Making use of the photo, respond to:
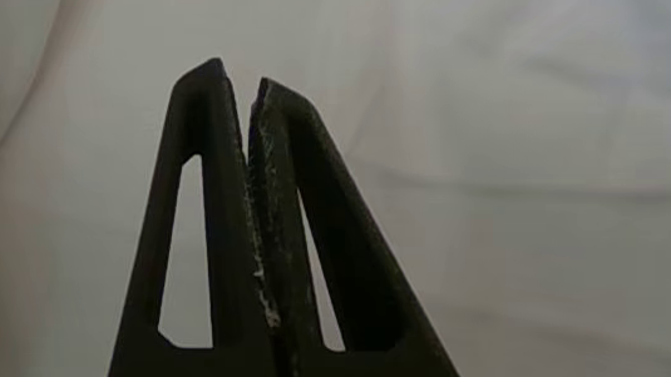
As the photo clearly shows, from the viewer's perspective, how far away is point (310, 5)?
0.210m

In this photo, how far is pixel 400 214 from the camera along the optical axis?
0.198 m

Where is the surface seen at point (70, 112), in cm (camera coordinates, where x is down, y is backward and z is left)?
(-2.0, -19.8, 6.8)

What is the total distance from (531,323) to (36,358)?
0.114m

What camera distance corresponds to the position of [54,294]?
0.627ft

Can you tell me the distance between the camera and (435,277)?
0.193 metres

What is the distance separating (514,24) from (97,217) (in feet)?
0.370

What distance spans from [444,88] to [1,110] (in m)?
0.109

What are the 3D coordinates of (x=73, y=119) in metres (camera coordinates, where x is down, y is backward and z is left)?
(-0.018, -0.198, 0.067)

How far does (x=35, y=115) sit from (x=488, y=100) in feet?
0.369

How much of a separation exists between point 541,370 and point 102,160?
11.2 cm

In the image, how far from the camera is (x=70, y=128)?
0.648 ft

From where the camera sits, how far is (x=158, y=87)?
0.663 feet

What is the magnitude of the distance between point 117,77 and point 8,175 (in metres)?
0.038

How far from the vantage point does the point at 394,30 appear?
20.9 centimetres

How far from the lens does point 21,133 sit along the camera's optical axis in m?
0.197

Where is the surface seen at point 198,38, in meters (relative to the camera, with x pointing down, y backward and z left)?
(-0.039, -0.206, 0.036)

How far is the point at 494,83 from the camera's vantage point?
7.98 inches
